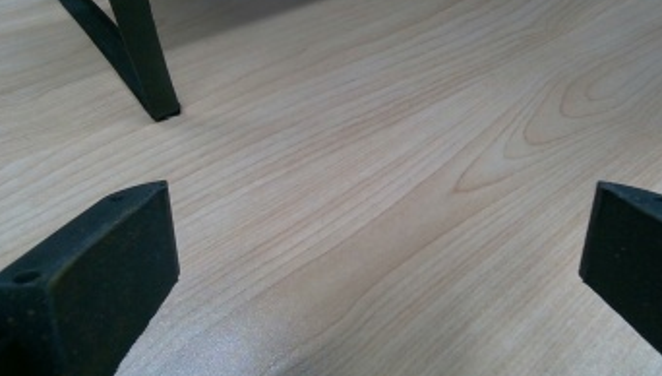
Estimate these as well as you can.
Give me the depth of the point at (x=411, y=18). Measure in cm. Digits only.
26.4
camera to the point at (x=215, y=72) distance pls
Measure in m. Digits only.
0.225
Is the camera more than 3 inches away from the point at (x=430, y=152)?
yes
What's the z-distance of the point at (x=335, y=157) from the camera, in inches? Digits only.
7.2
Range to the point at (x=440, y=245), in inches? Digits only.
6.1
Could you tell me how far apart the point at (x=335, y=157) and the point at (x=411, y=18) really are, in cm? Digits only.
13.4
